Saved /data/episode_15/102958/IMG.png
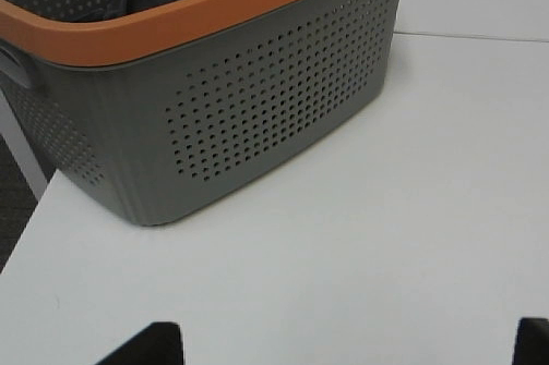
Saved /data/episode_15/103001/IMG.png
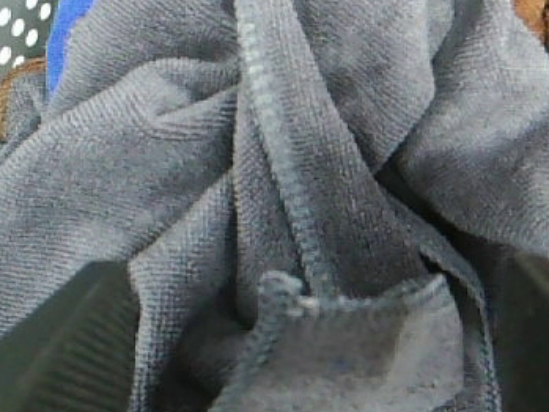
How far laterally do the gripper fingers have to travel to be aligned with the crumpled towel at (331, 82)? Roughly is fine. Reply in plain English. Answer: Something like 6 millimetres right.
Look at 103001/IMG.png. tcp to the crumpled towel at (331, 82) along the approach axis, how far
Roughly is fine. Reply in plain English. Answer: Around 74 millimetres forward.
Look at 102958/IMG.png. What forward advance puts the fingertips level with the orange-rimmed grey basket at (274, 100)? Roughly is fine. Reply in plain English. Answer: 361 millimetres in the pointing direction.
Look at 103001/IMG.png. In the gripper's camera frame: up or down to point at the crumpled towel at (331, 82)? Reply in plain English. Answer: Up, toward the crumpled towel at (331, 82).
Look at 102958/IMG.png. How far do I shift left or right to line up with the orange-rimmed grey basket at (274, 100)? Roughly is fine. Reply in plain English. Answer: Just about 56 millimetres left.
